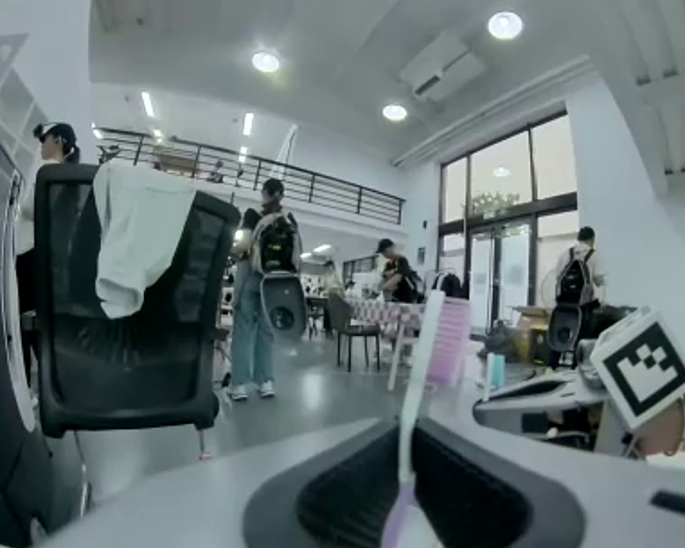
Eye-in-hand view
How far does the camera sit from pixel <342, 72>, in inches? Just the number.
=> 178.9
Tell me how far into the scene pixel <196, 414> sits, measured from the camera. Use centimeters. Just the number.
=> 64.7
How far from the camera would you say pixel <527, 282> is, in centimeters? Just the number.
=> 379.6
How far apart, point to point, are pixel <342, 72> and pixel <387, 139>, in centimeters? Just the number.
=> 204.8
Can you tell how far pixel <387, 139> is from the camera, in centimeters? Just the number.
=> 616.5
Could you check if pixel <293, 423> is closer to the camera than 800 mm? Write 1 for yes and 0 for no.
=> 0
